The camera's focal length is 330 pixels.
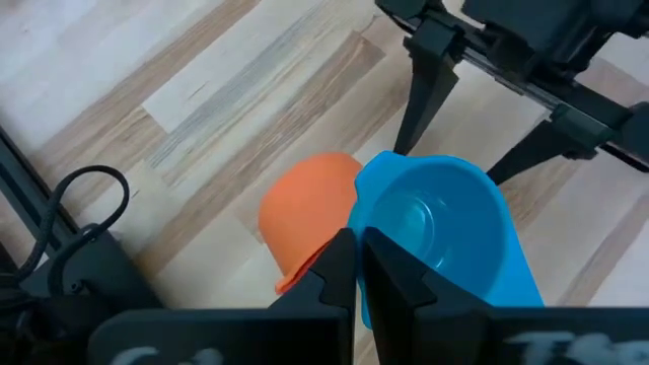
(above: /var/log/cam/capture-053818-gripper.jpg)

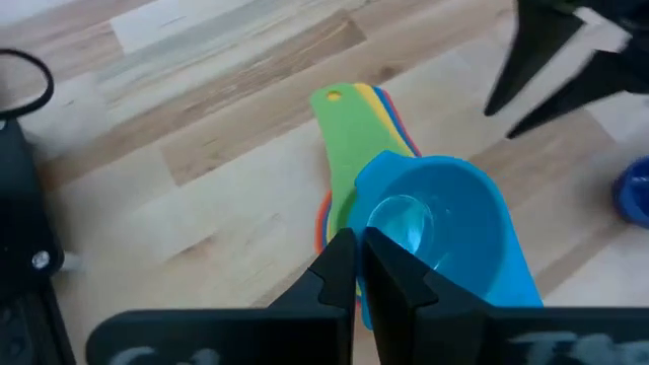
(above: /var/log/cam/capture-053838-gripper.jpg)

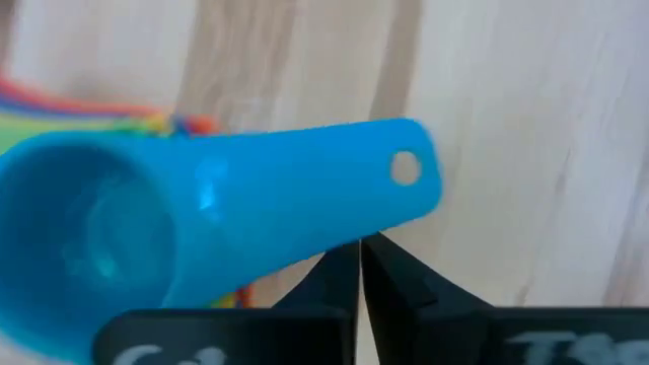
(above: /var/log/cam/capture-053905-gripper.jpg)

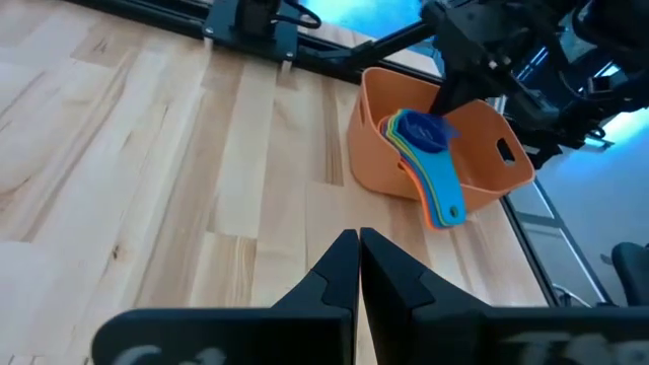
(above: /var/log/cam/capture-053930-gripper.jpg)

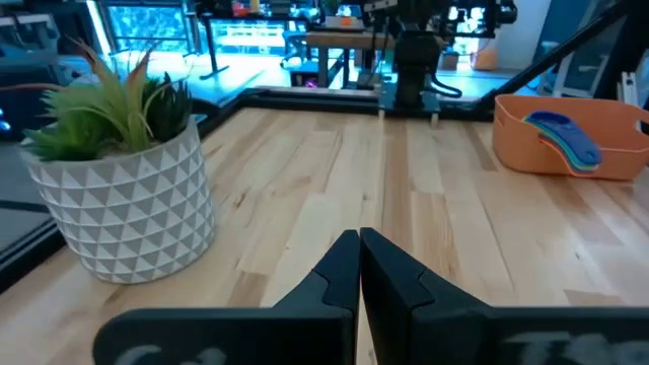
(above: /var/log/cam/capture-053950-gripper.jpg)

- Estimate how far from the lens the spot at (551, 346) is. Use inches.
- 1.4 in
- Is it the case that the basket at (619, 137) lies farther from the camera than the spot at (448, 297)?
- yes
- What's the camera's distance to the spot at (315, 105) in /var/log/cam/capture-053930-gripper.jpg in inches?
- 19.6 in
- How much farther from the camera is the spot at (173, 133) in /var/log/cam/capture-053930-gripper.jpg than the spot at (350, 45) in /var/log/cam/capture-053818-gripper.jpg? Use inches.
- 2.8 in
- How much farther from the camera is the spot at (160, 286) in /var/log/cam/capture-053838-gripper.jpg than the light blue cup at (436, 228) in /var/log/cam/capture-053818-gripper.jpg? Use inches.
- 4.1 in
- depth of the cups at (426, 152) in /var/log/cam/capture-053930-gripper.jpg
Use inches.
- 14.5 in
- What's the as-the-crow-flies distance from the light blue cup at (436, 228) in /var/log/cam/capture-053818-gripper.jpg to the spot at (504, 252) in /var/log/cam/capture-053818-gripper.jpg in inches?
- 1.0 in
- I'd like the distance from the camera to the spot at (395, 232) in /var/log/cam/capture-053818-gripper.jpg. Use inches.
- 5.0 in
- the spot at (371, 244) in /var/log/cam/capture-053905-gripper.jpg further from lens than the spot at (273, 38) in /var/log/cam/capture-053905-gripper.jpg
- no
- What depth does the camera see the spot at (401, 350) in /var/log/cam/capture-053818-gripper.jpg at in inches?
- 2.7 in
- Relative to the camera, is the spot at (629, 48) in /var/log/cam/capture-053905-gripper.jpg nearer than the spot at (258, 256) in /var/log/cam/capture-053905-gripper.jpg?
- no
